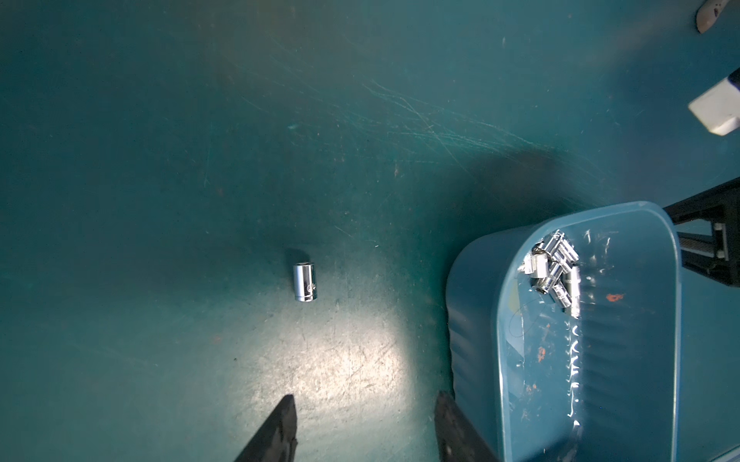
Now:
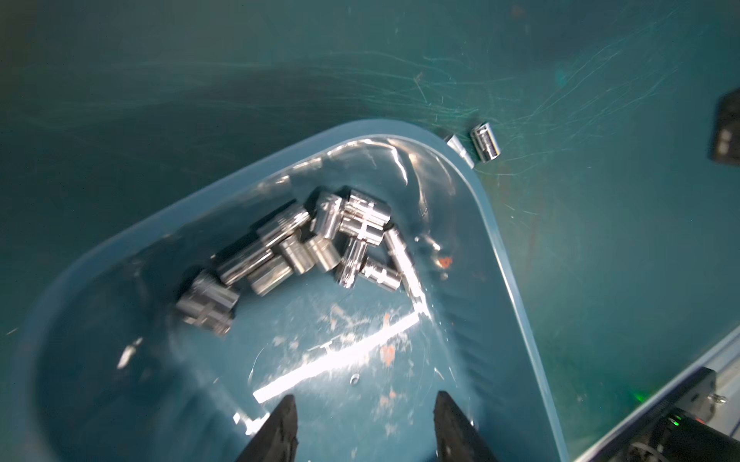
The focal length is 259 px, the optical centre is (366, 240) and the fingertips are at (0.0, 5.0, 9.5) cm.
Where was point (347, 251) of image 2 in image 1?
[550, 269]
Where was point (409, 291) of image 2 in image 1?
[571, 313]
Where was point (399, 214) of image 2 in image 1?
[582, 259]
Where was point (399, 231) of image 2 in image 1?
[579, 269]
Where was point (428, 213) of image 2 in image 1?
[607, 263]
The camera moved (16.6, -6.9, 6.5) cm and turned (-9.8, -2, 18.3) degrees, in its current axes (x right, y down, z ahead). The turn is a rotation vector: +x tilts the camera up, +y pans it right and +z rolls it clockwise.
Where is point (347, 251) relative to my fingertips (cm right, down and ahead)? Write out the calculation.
In image 1: (550, 269)
Lens distortion: small
Without the rotation = (550, 269) rotated by (9.8, 2, -18.3) degrees = (559, 162)
Shift in x = 559 - 347 = 212 px
Pixels from centre = 559 - 366 = 193 px
Depth = (focal length · move right - pixels from centre · move ahead) / shift = (259 · 16.6 - 193 · 6.5) / 212 = (4299.4 - 1254.5) / 212 = 3044.9 / 212 = 14.4 cm
Right of the camera = (x - centre x) · depth / focal length = (347 - 366) · 14.4 / 259 = -1.1 cm
Down from the camera = (y - centre y) · depth / focal length = (251 - 240) · 14.4 / 259 = 0.6 cm
Offset = (right, down, depth) - fingertips = (-1.1, 0.6, 14.4) - (0.0, 5.0, 9.5) = (-1.1, -4.4, 4.9) cm
Between the fingers? no
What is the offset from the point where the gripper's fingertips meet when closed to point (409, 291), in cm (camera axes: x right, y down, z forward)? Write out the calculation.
In image 1: (571, 313)
Lens distortion: small
Without the rotation = (571, 313) rotated by (9.8, 2, -18.3) degrees = (589, 199)
Shift in x = 589 - 409 = 180 px
Pixels from centre = 589 - 366 = 223 px
Depth = (focal length · move right - pixels from centre · move ahead) / shift = (259 · 16.6 - 223 · 6.5) / 180 = (4299.4 - 1449.5) / 180 = 2849.9 / 180 = 15.8 cm
Right of the camera ≈ 2.6 cm
Down from the camera ≈ 2.9 cm
Offset = (right, down, depth) - fingertips = (2.6, 2.9, 15.8) - (0.0, 5.0, 9.5) = (2.6, -2.1, 6.3) cm
Between the fingers? no
